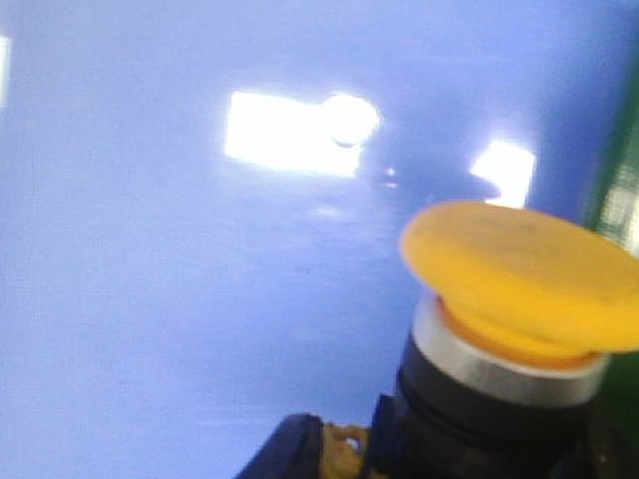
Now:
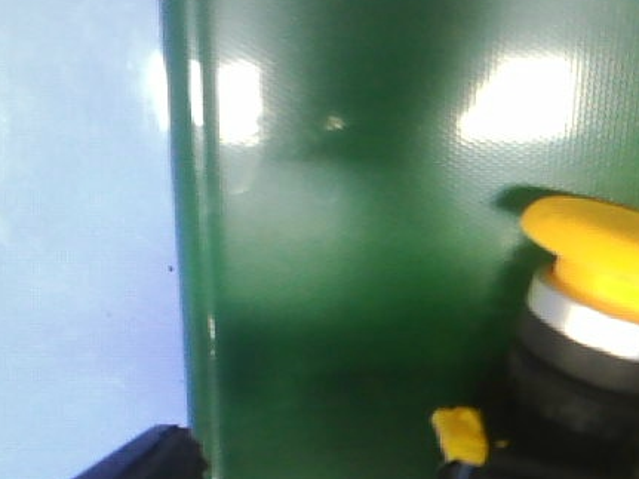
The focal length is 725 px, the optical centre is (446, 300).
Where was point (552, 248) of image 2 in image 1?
moved
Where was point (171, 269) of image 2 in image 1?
hidden
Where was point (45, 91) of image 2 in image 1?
[392, 95]
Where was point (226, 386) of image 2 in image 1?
hidden
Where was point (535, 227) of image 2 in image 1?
moved
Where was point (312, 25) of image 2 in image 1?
out of view
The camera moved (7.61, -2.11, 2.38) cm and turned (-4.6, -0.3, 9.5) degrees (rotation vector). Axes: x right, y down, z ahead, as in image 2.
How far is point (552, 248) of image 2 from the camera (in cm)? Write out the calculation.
In image 1: it moved, so can't triangulate
Depth ≈ 12.4 cm
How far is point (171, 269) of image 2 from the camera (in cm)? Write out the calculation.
In image 1: hidden, so can't triangulate
Depth ≈ 20.1 cm
